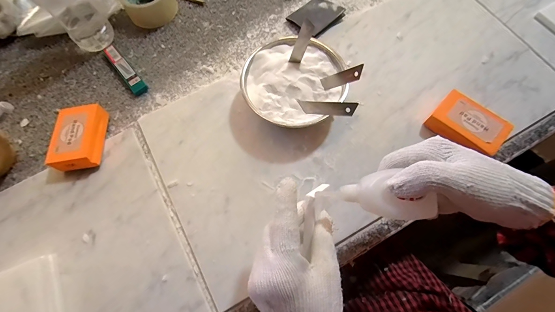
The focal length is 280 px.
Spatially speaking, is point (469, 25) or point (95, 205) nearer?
point (95, 205)

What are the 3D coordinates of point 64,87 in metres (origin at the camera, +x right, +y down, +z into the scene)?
(-0.360, -0.116, 0.466)

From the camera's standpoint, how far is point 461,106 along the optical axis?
0.385 metres

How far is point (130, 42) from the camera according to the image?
0.497 metres

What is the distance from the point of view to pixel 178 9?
1.712 ft

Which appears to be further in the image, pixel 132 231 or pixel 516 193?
pixel 132 231

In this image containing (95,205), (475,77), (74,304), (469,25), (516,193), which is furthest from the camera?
(469,25)

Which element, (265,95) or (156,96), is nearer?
(265,95)

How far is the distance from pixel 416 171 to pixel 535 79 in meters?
0.375

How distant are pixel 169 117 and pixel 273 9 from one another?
0.281 metres

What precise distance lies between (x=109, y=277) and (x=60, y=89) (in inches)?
12.96

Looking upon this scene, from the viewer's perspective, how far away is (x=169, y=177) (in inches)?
15.47

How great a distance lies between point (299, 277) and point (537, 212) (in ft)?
0.646

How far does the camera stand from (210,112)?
0.424 meters

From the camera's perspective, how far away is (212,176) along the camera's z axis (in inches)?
15.48

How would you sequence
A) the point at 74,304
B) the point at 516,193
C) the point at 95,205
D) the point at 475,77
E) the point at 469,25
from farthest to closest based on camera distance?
the point at 469,25 > the point at 475,77 > the point at 95,205 > the point at 74,304 > the point at 516,193

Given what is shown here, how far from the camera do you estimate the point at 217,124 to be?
0.418 m

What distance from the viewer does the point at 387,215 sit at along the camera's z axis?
0.242 metres

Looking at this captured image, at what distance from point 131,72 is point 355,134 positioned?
14.95 inches

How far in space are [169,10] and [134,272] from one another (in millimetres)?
443

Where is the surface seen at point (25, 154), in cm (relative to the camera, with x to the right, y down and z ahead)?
(-38.7, -0.3, 42.3)

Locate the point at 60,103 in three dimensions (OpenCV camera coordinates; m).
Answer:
(-0.358, -0.087, 0.455)

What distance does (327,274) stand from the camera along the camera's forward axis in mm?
245
